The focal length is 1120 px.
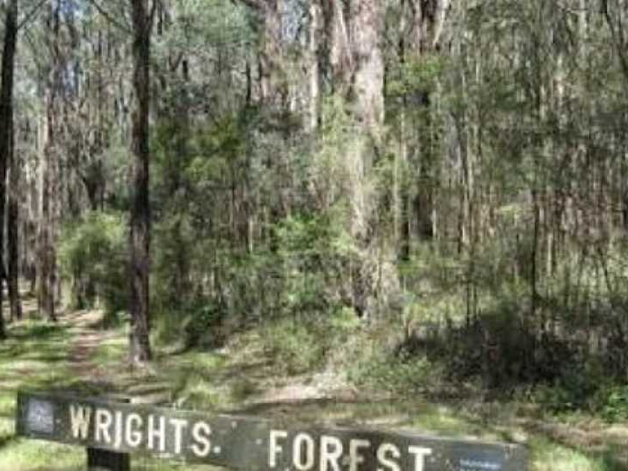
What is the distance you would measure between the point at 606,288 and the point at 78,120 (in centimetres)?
3598

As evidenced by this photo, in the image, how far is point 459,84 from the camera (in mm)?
15318

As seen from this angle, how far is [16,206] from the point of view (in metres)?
38.5

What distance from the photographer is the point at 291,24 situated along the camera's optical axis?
43.2 m

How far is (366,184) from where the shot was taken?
16.3 meters

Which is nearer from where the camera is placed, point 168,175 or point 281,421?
point 281,421

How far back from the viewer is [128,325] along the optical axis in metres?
28.2

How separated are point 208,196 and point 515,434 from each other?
554 inches

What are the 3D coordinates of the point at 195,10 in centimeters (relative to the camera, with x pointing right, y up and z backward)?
(-410, 779, -3882)

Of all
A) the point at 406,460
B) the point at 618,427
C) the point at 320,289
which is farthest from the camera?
the point at 320,289

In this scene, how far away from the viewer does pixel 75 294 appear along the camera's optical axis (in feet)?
124

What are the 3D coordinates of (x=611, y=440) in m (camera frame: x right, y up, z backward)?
(3.12, -2.14, -11.70)

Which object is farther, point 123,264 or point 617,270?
point 123,264

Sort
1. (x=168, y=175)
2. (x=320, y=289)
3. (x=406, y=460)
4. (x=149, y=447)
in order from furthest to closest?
(x=168, y=175)
(x=320, y=289)
(x=149, y=447)
(x=406, y=460)

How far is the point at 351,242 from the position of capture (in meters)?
17.0

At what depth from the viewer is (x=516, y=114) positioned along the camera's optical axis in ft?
48.7

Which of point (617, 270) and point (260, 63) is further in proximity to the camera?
point (260, 63)

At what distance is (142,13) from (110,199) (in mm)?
22205

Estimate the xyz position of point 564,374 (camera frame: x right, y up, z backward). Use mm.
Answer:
(3120, -1739, -13957)

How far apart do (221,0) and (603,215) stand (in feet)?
83.6

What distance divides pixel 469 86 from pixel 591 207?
2.32 metres

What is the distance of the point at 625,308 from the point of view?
45.9 feet

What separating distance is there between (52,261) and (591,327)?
27.0 m
